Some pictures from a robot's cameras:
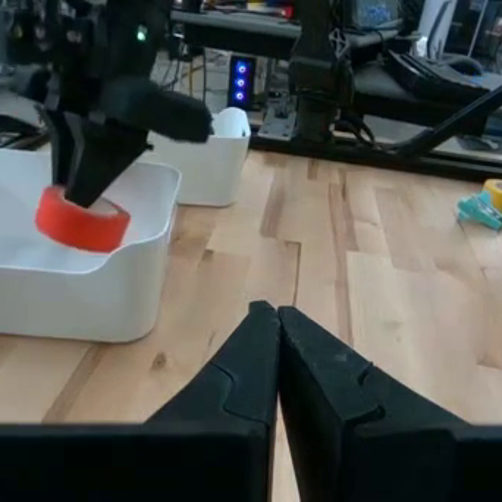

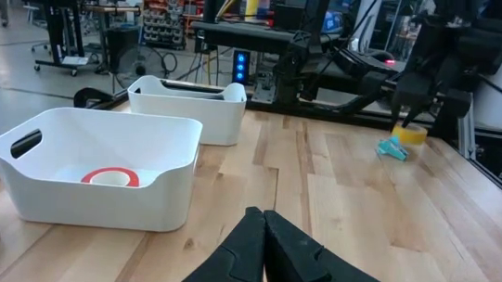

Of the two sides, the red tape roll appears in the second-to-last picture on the left.
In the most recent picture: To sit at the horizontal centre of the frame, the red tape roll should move right.
